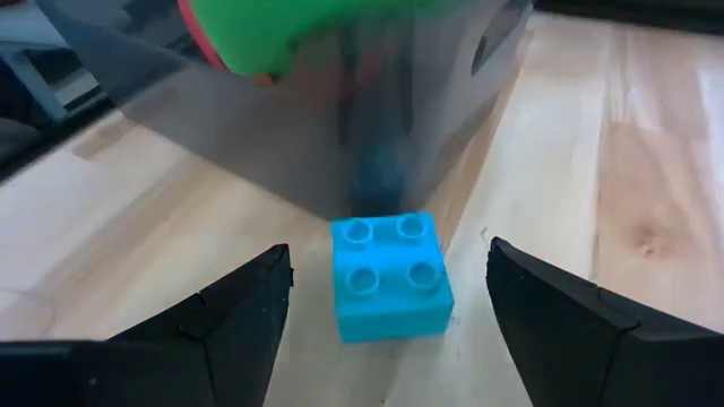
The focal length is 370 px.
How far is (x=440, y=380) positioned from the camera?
0.101 m

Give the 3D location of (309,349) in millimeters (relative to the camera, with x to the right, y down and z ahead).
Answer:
(-15, 44, 108)

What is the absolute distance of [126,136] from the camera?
0.594 feet

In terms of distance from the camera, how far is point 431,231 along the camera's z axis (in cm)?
10.8

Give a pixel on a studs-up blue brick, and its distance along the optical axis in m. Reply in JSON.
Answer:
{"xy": [390, 278], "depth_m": 0.100}

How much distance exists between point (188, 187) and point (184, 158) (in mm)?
19

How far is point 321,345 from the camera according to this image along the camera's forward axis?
4.28 inches

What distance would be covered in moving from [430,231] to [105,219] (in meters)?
0.127

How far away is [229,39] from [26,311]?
0.113 m

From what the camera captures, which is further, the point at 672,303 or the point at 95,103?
the point at 95,103

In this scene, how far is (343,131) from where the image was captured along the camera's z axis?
9.9cm

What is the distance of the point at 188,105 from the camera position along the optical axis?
13.7 cm

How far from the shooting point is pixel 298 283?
123mm

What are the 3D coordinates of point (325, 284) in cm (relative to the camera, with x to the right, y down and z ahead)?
(-1.2, 2.8, 12.2)

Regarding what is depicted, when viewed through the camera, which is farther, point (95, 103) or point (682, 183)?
point (95, 103)

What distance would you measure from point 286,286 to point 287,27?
0.207ft

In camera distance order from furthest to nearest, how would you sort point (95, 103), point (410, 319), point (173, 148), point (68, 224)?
point (95, 103) → point (173, 148) → point (68, 224) → point (410, 319)

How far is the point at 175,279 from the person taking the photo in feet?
0.412
